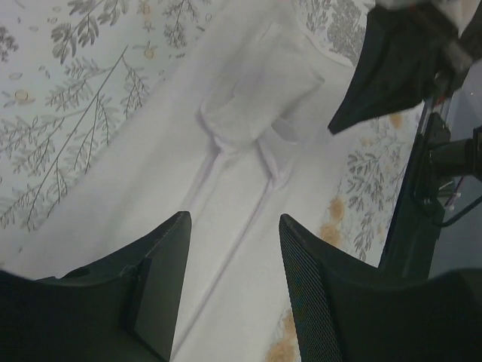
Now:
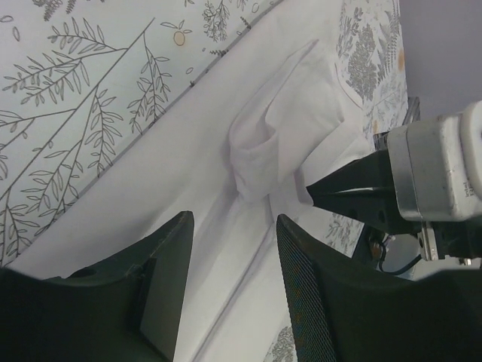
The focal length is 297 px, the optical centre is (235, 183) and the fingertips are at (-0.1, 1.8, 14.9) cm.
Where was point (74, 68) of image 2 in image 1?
[82, 86]
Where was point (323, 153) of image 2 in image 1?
[314, 109]
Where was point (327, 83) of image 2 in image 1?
[295, 54]
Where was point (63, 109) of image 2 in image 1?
[80, 110]
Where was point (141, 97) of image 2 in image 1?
[129, 95]
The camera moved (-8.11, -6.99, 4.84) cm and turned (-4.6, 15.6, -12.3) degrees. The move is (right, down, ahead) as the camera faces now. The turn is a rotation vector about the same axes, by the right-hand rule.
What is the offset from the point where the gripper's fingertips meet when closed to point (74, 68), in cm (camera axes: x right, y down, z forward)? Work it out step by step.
Same point in image 1: (82, 86)
Lens distortion: small
Corrected for the turn = (82, 86) rotated by (4.6, -15.6, 12.3) degrees = (-13, -13)
Shift in x = -13 - 74 = -87 px
Pixels from centre = -13 - 235 = -248 px
Depth = (focal length × move right - pixels from centre × move ahead) / shift = (297 × (-8.11) - (-248) × 4.84) / (-87) = (-2408.67 - (-1200.32)) / (-87) = -1208.35 / (-87) = 13.9 cm
Right of the camera ≈ -7.7 cm
Down from the camera ≈ -5.5 cm
From the fingertips = (right, down, depth) - fingertips = (-7.7, -5.5, 13.9) - (-0.1, 1.8, 14.9) = (-7.6, -7.3, -1.0) cm
Would the fingertips close on that exact spot? no
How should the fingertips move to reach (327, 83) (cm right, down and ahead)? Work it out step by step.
Same point in image 1: (295, 54)
Lens distortion: small
Corrected for the turn = (295, 54) rotated by (4.6, -15.6, 12.3) degrees = (243, 37)
Shift in x = 243 - 327 = -84 px
Pixels from centre = 243 - 235 = 8 px
Depth = (focal length × move right - pixels from centre × move ahead) / shift = (297 × (-8.11) - 8 × 4.84) / (-84) = (-2408.67 - 38.72) / (-84) = -2447.39 / (-84) = 29.1 cm
Right of the camera ≈ 9.2 cm
Down from the camera ≈ -9.9 cm
From the fingertips = (right, down, depth) - fingertips = (9.2, -9.9, 29.1) - (-0.1, 1.8, 14.9) = (9.3, -11.7, 14.2) cm
Would the fingertips close on that exact spot? no
